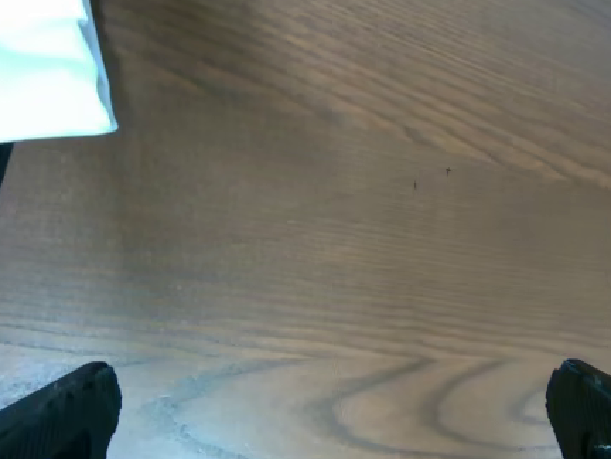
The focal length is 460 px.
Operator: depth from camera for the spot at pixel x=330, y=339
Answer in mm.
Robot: 346
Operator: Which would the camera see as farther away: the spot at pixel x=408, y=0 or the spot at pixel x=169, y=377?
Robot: spot at pixel x=408, y=0
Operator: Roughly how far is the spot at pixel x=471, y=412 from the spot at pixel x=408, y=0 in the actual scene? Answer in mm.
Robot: 364
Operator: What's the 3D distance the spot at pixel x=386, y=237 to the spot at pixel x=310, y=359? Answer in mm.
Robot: 112
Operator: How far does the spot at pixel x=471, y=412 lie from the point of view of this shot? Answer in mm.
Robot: 389
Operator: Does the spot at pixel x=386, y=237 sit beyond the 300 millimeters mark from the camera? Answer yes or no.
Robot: Yes.
